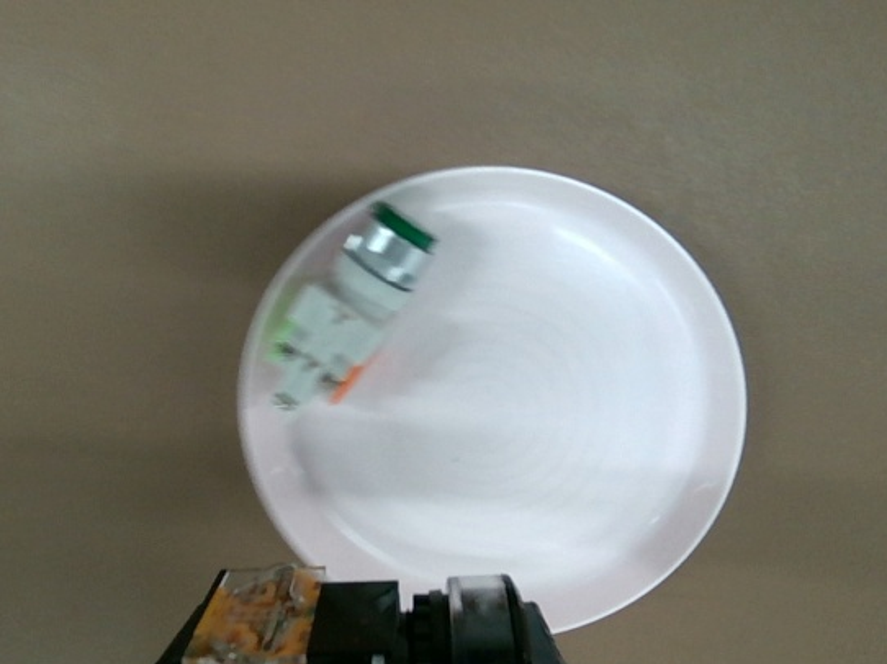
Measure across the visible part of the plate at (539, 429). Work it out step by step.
Real size ≈ 18.4 cm
Edge pixels: (248, 345), (742, 437)
Size in pixels = √((742 − 248)² + (437 − 345)²) = 502 px
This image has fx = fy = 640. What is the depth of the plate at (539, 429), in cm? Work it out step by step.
Depth = focal length × real size / size in pixels = 640 × 18.4 / 502 = 23.5 cm
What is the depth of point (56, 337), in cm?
26.8
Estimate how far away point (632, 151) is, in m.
0.219
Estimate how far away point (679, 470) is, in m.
0.244
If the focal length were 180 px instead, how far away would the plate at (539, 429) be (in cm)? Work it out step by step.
Depth = focal length × real size / size in pixels = 180 × 18.4 / 502 = 6.6 cm
